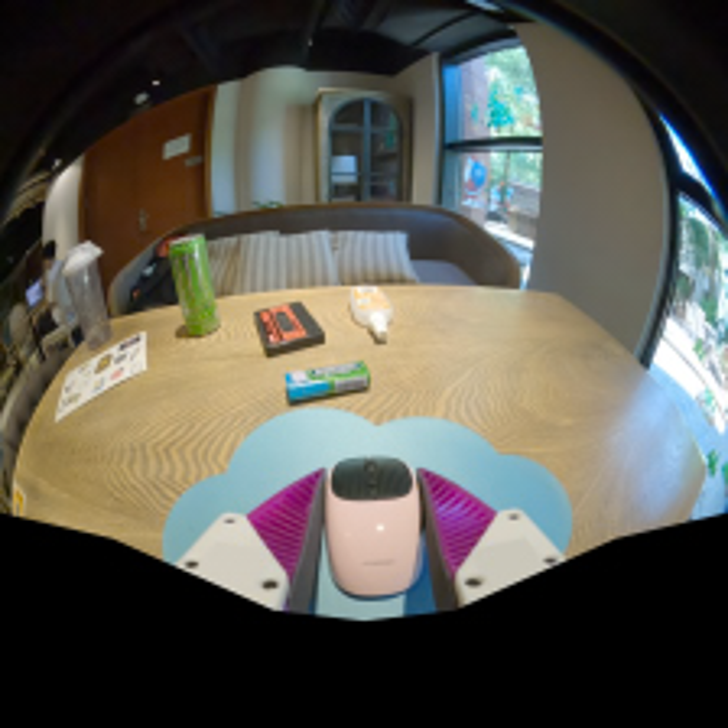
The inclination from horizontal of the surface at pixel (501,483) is 1°.
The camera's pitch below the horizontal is 36°.
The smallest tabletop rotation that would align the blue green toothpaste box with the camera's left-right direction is 16°.
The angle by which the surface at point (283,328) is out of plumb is 89°.
